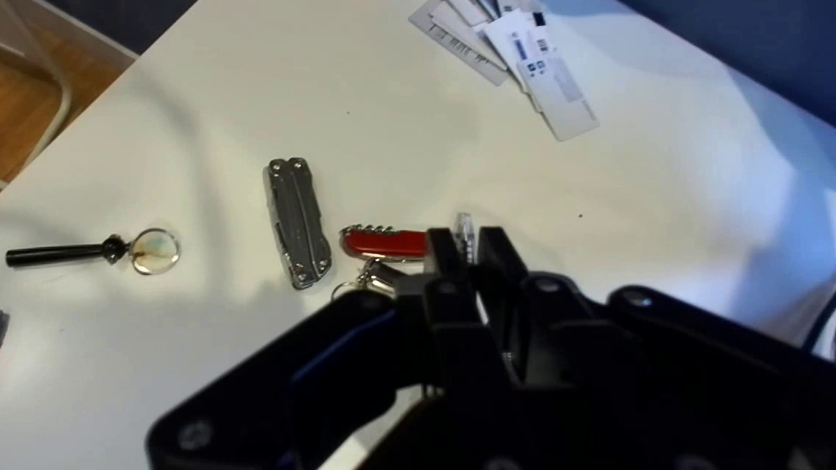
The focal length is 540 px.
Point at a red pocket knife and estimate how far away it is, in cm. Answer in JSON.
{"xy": [369, 242], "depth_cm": 39.4}
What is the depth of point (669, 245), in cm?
45.5
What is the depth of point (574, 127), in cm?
47.9
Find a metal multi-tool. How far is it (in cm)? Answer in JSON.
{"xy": [303, 250], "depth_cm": 37.8}
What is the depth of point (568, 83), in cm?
49.4
